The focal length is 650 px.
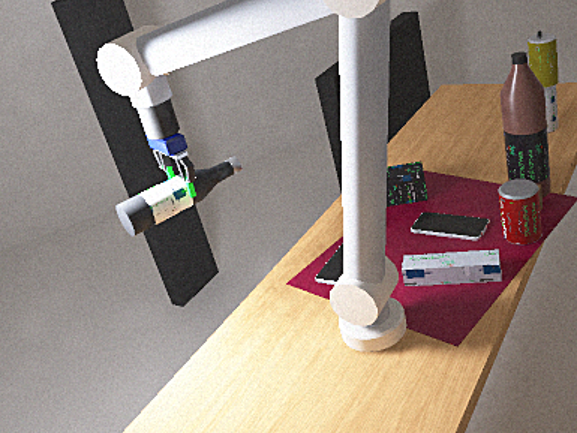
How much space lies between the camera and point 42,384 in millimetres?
2392

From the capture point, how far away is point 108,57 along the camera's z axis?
1.026m

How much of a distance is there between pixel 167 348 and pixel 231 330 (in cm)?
122.1

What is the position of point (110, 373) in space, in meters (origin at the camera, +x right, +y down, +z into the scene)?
(-0.614, 0.542, 2.346)

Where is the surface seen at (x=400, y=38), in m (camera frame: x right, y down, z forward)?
(0.486, -0.771, 2.756)

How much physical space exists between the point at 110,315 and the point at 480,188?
1719 mm

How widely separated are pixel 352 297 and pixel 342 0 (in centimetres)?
47.8

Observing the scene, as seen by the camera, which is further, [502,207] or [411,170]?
[411,170]

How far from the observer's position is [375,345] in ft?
3.537

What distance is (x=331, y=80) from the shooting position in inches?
92.02

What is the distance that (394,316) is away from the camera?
109.7 centimetres

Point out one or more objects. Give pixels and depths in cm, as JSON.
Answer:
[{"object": "phone", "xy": [450, 225], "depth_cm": 133.8}, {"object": "bottle", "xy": [525, 125], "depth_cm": 127.4}, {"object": "can", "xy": [520, 212], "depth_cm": 119.2}]

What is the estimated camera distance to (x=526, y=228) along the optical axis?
47.56 inches

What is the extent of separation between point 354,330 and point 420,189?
0.473 metres

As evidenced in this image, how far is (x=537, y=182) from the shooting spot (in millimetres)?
1336

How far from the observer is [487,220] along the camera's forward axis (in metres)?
1.318

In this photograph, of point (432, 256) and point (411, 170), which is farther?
point (411, 170)
